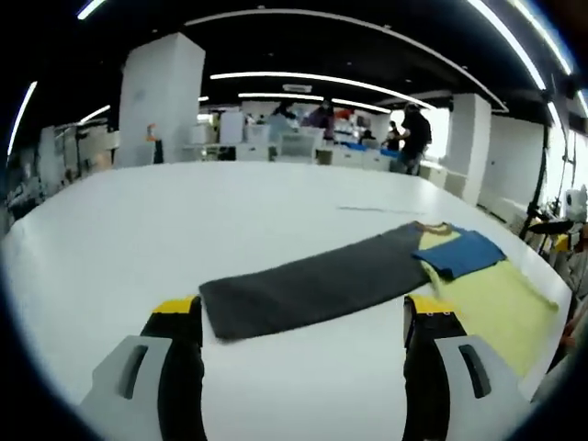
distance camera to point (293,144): 2.201 metres
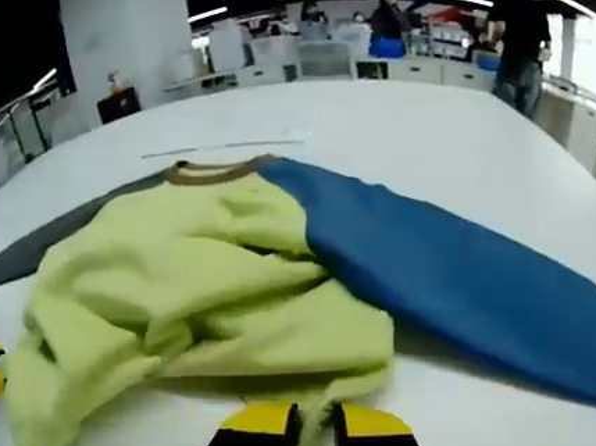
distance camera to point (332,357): 0.107 metres
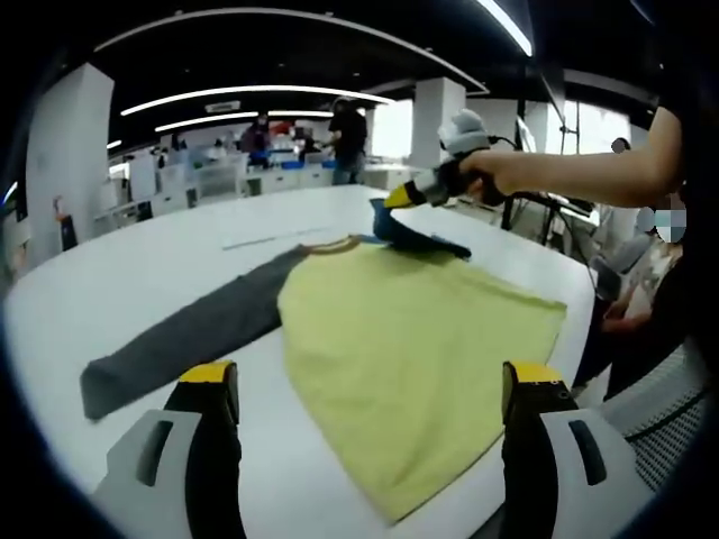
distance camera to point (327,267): 0.377 metres
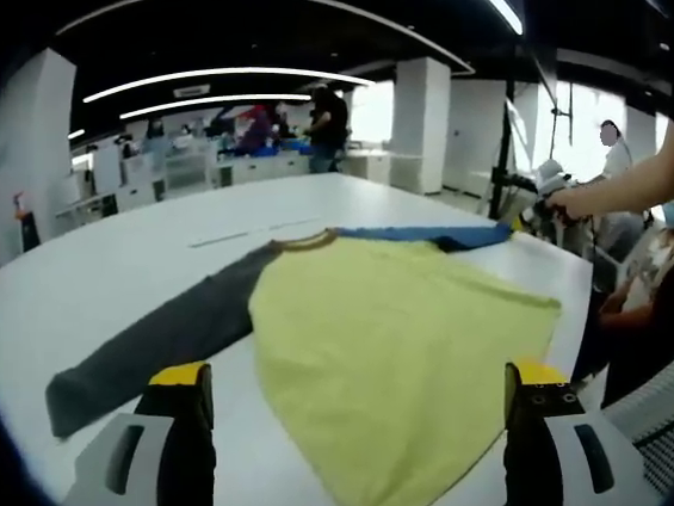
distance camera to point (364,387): 0.193 metres
